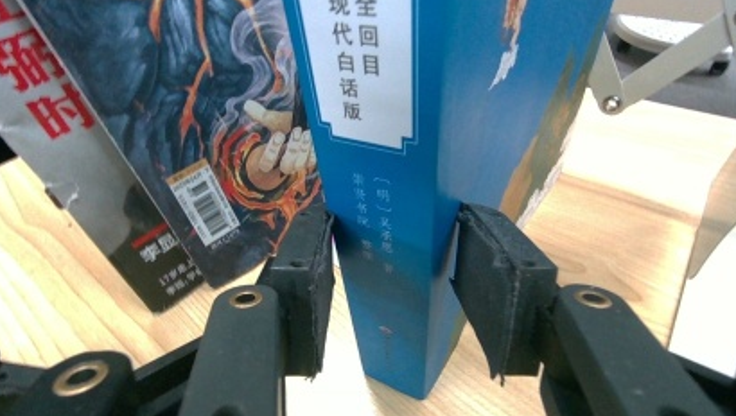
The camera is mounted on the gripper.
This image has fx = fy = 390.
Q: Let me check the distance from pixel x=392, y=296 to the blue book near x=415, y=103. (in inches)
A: 2.0
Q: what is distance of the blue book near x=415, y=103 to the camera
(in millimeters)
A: 61
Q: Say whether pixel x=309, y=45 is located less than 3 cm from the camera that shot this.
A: no
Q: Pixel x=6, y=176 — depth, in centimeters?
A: 29.7
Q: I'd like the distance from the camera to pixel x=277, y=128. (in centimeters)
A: 19.5
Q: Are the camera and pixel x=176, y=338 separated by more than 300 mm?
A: no
